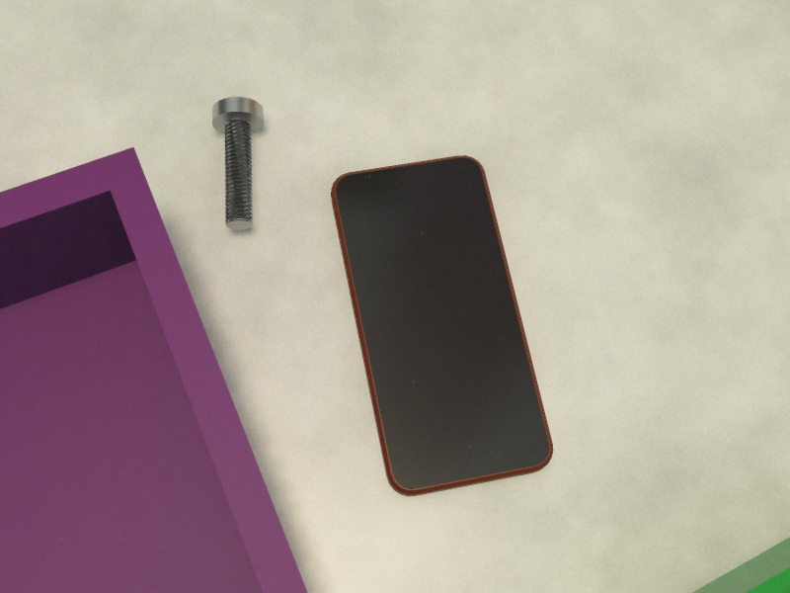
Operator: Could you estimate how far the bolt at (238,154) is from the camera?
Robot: 18.7 in
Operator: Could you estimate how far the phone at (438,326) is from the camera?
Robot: 18.3 in
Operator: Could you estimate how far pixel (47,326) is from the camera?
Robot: 18.0 in
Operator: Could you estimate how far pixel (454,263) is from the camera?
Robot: 18.7 in
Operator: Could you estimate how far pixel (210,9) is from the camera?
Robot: 20.3 in
